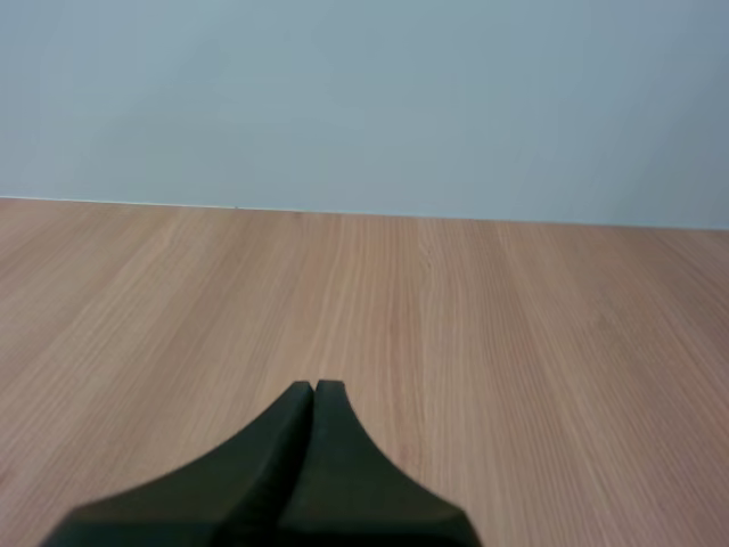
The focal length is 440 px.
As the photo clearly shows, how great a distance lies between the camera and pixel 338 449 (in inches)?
3.06

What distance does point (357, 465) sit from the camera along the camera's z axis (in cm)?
7.1

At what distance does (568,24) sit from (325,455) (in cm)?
42.6

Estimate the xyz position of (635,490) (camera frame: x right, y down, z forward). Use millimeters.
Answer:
(142, 113, 231)

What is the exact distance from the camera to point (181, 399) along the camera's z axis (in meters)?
0.276

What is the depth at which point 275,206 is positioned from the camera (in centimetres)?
49.2

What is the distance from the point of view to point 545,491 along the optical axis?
230 millimetres

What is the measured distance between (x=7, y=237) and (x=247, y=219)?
0.234m

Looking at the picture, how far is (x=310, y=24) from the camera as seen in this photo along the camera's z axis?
0.384 metres

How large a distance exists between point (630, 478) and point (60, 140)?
22.70 inches

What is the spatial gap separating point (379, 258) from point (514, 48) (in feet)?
0.722

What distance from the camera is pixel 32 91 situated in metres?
0.432

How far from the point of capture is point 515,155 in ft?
1.448

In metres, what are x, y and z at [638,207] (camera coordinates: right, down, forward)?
(0.288, -0.075, 0.465)

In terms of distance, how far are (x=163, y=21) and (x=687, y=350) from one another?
506mm

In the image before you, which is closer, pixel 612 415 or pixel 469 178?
pixel 612 415

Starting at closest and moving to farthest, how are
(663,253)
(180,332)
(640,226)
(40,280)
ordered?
1. (180,332)
2. (40,280)
3. (663,253)
4. (640,226)

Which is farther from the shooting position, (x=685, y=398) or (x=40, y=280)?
(x=40, y=280)

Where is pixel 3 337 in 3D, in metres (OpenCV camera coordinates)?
(-0.265, 0.044, 0.319)

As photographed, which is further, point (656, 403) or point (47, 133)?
point (47, 133)

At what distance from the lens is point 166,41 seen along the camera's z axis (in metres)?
0.398

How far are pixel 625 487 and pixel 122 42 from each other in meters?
0.517

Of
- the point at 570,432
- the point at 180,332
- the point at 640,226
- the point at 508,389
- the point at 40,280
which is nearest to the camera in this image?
the point at 570,432
